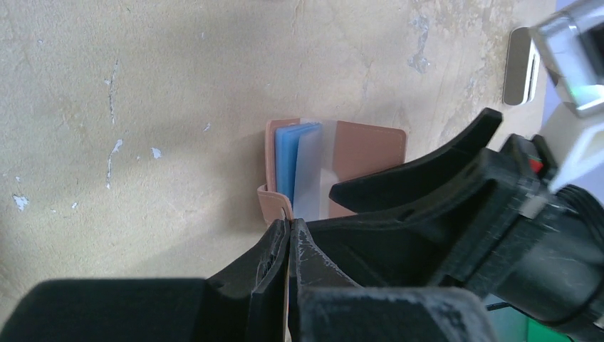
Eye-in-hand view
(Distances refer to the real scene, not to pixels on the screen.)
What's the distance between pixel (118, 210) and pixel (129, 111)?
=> around 6.2 cm
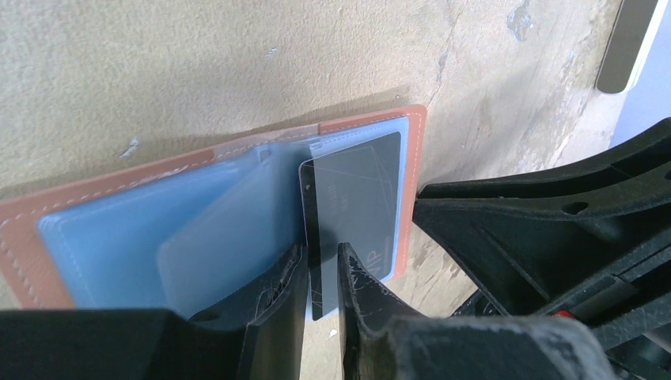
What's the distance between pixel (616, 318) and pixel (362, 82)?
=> around 14.4 cm
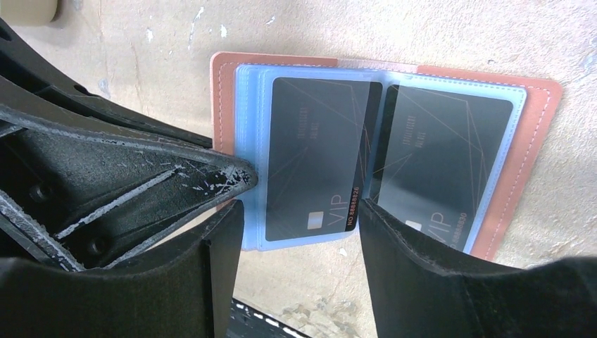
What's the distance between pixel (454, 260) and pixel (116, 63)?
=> around 28.7 cm
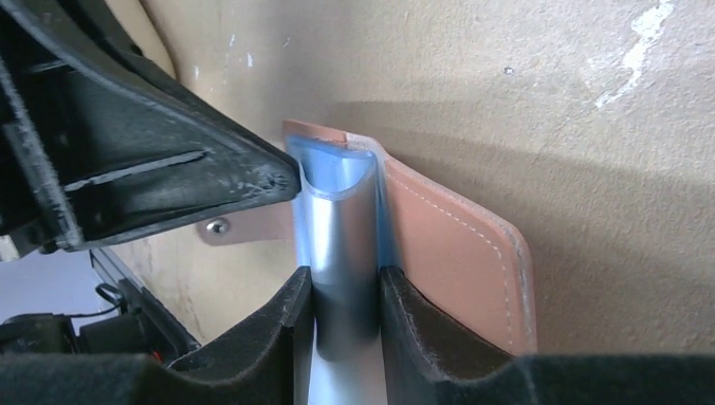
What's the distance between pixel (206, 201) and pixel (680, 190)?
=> around 14.4 cm
